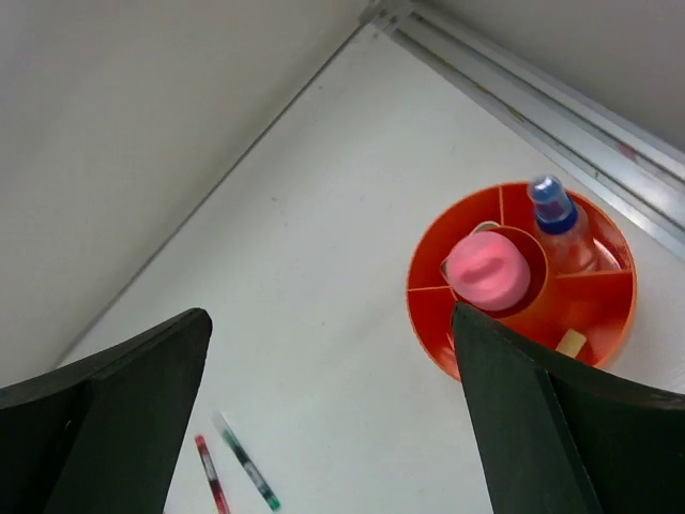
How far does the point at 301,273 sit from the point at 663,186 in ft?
1.212

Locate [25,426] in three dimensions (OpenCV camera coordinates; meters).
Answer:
(-0.049, 0.026, 0.064)

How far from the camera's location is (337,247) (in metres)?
0.499

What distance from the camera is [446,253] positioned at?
0.340 metres

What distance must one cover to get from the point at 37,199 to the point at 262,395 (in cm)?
42.2

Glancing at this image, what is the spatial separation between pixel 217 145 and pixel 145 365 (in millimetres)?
606

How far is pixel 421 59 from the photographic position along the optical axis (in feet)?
1.715

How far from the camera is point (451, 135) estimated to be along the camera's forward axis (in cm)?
46.0

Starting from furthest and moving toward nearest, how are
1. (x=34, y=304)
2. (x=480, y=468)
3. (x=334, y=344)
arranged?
(x=34, y=304), (x=334, y=344), (x=480, y=468)

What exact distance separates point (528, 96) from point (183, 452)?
0.585 meters

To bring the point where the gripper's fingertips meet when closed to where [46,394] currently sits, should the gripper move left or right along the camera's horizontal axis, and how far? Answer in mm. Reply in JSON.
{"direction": "left", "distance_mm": 47}

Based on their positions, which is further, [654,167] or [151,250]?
[151,250]

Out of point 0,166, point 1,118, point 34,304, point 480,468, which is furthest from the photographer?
point 34,304

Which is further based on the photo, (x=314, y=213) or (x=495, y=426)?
(x=314, y=213)

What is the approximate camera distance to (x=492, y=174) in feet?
1.373

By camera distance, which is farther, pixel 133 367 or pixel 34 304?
pixel 34 304

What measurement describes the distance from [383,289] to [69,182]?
0.473m

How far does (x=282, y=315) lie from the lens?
0.515 metres

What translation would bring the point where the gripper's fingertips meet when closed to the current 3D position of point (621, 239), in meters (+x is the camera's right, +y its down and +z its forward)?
(0.170, -0.031, 0.101)

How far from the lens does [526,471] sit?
0.090m

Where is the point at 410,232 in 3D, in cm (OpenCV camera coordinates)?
(7.0, -2.9, 45.1)

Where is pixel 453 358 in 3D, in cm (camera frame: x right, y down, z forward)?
(7.8, 7.0, 30.1)

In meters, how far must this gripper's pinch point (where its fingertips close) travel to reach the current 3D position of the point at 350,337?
0.310

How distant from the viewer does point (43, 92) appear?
49.8 cm

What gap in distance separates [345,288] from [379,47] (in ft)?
1.089

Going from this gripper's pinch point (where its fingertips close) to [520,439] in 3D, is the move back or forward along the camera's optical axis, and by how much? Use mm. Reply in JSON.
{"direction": "back", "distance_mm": 56}

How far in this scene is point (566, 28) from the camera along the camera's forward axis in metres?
0.391
